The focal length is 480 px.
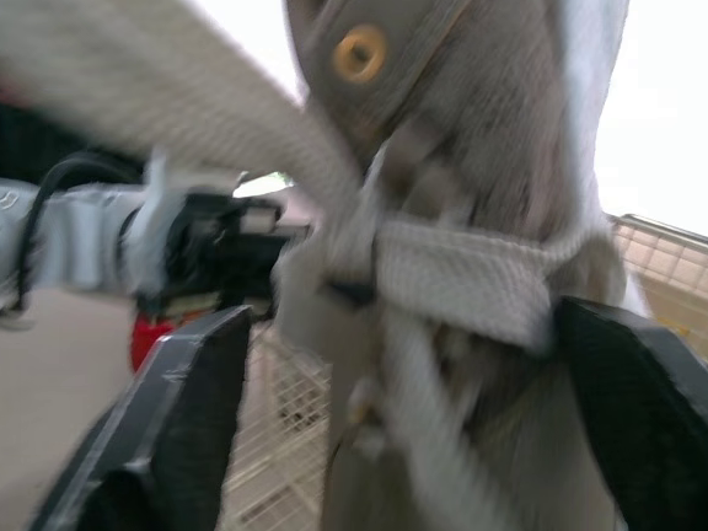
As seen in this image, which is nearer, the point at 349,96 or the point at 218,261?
the point at 349,96

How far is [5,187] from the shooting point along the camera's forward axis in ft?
0.801

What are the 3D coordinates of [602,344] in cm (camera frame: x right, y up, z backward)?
(4.1, -1.3, -7.8)

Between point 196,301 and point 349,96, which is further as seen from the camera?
point 196,301

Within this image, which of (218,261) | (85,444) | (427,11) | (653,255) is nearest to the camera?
(85,444)

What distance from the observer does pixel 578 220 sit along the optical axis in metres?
0.089

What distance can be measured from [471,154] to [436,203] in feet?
0.036

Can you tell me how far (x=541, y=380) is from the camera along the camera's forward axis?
0.092 metres

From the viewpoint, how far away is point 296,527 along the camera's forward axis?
1.082 feet

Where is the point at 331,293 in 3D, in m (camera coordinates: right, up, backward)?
(-0.005, -0.006, -0.105)

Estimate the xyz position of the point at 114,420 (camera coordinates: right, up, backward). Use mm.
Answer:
(-31, -20, -63)

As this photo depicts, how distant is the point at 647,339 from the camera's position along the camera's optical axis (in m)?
0.071

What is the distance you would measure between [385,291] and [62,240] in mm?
216

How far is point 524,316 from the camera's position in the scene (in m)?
0.086

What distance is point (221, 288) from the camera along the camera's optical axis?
21.0 cm

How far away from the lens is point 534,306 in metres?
0.087

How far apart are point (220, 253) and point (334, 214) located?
0.383 ft

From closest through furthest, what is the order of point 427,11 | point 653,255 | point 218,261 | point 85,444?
point 85,444, point 427,11, point 218,261, point 653,255

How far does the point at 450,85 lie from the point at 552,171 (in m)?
0.025

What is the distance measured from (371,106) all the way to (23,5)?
0.219ft

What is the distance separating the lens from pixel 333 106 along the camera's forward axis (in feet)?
0.323

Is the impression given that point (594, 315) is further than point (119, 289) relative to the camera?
No
